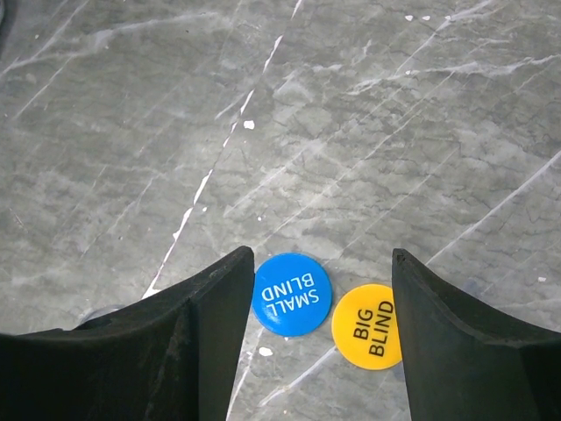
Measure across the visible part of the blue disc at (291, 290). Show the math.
Real size ≈ 4.9 cm
Edge pixels: (291, 253), (291, 336)
Size in pixels = 336 - 253 = 83 px
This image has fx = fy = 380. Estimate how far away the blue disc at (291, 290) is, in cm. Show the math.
Distance from the camera = focal length · real size / size in pixels = 380 · 4.9 / 83 = 22.4 cm
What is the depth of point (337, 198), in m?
0.236
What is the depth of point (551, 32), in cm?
23.1
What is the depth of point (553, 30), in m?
0.231
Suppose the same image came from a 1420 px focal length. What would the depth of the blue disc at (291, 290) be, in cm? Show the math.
Distance from the camera = focal length · real size / size in pixels = 1420 · 4.9 / 83 = 83.8 cm
